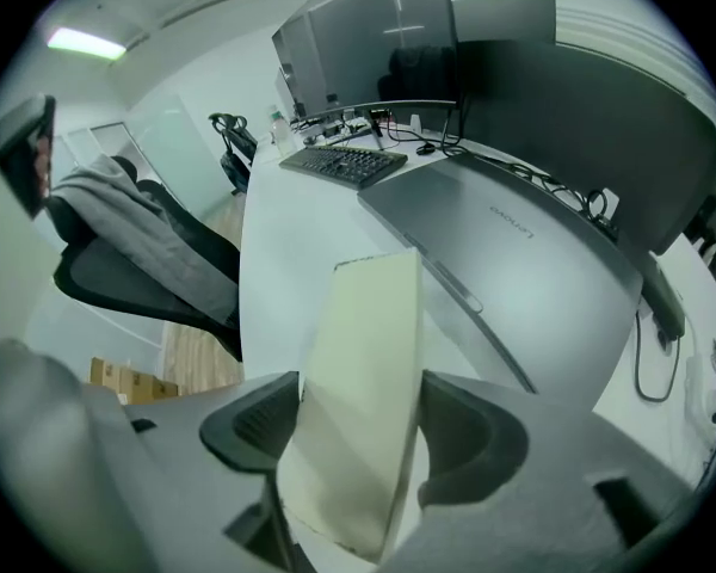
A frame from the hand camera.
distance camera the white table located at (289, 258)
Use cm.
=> 24.6 centimetres.
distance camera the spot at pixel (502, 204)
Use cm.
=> 18.2 centimetres.
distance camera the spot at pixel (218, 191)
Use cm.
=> 262.2 centimetres.
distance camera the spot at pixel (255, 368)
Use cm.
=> 16.7 centimetres.
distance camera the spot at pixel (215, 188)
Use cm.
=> 254.1 centimetres.
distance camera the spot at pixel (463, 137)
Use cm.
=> 34.4 centimetres.
